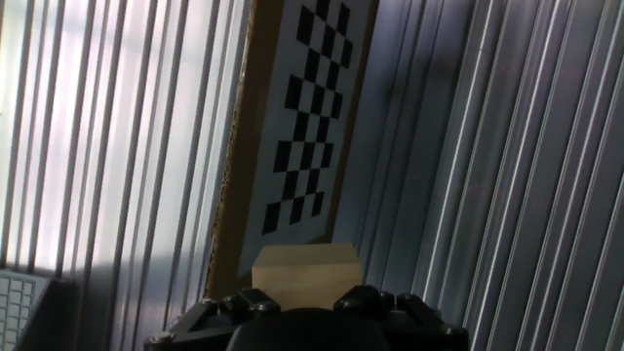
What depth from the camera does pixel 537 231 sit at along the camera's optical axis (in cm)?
58.4

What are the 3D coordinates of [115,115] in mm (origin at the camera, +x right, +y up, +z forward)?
(-264, 74, 585)

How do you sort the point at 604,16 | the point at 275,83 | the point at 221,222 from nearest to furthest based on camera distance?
1. the point at 221,222
2. the point at 275,83
3. the point at 604,16

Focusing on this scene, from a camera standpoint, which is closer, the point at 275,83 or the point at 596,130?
the point at 275,83

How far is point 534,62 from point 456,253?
26.5 centimetres

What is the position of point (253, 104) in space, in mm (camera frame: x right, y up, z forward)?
(-47, 51, 334)

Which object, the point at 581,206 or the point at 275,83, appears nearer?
the point at 275,83

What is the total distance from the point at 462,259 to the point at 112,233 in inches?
18.72

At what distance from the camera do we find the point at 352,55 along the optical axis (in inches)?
20.34

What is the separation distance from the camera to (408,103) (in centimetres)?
57.0

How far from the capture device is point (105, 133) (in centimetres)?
58.8

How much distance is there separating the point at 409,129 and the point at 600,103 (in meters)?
0.24

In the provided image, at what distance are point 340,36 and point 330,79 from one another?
48 millimetres

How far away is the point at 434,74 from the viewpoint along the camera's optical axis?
56.5 cm

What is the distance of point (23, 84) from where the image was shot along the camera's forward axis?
0.58m

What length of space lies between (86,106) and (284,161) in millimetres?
334

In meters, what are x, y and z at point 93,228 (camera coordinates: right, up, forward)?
(-0.303, -0.078, 0.604)

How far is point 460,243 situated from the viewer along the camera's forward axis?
59.0 cm

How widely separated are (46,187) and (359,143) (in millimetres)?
426

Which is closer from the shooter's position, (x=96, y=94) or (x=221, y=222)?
(x=221, y=222)

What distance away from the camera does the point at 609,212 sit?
0.58 meters

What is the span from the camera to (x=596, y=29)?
55.1 centimetres

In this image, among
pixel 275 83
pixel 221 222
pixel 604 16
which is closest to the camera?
pixel 221 222
